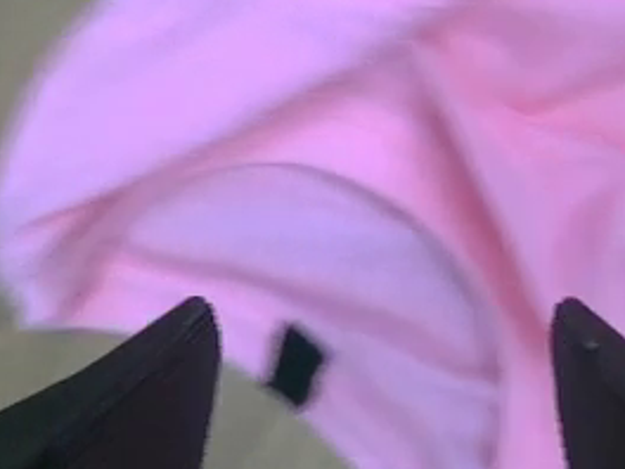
| pixel (114, 415) z distance from camera | 10.3 cm |
| pixel (512, 91) z-depth | 24.7 cm |
| which farther pixel (221, 444) or pixel (505, 93) | Pixel (221, 444) |
| pixel (216, 337) camera range | 15.0 cm |
| pixel (31, 55) observed depth | 27.7 cm |
| distance from pixel (114, 415) to pixel (221, 444) | 18.9 cm |
| pixel (91, 10) z-depth | 27.1 cm |
